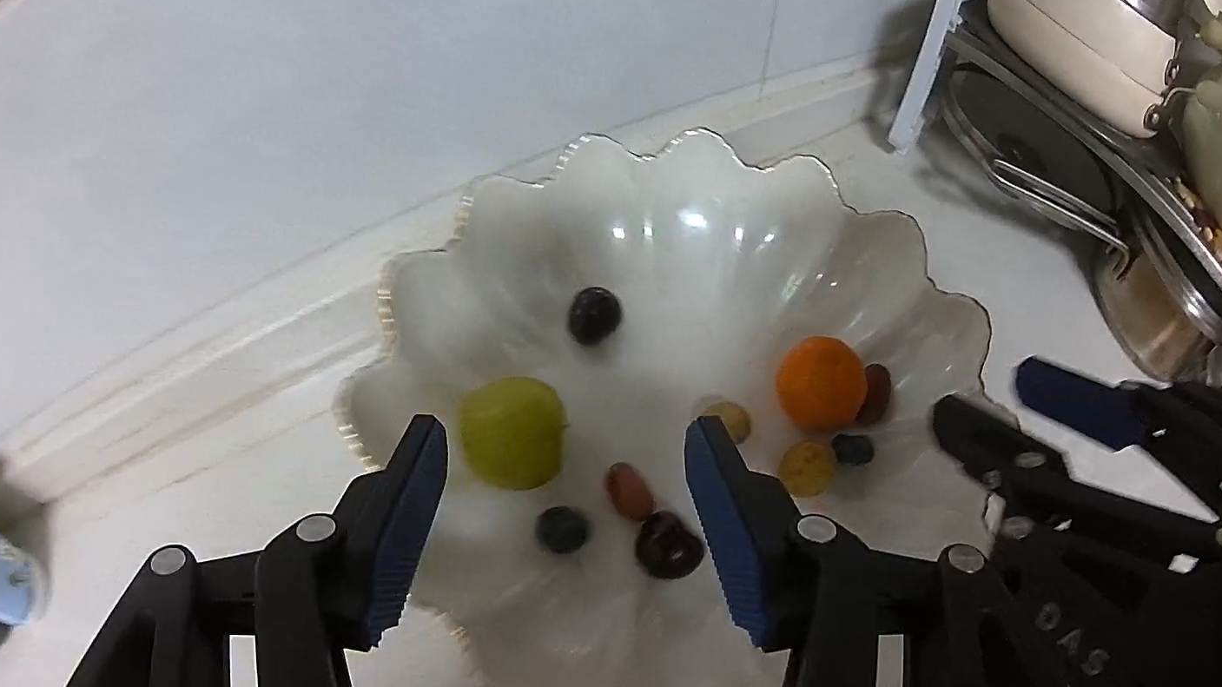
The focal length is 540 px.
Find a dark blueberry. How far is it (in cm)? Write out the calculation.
Pixel: (593, 317)
Edge pixels: (595, 287), (595, 344)
Apparent size = 344 - 287 = 57 px
Physical size: about 2.9 cm
Depth = focal length * physical size / apparent size = 540 * 2.9 / 57 = 27.5 cm
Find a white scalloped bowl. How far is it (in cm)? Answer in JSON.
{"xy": [723, 259], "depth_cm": 28.5}
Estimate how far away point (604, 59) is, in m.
0.258
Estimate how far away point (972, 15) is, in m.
0.272
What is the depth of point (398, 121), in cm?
22.4
